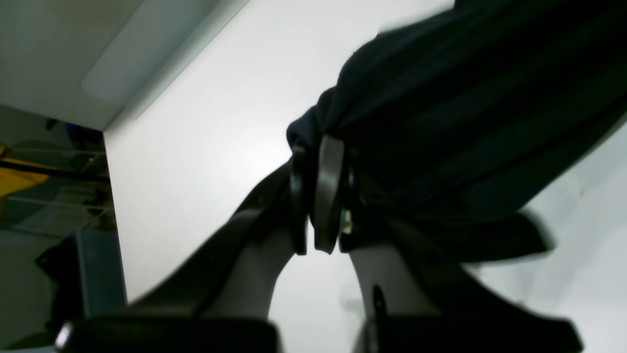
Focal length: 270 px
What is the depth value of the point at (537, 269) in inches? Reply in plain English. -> I'd say 9.2 inches.
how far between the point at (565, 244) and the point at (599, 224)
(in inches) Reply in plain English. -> The distance is about 1.2 inches.
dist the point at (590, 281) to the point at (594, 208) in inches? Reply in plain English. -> About 2.4 inches, straight-line.
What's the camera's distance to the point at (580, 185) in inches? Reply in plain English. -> I'd say 8.8 inches.
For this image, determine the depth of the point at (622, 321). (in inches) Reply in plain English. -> Close to 8.2 inches.
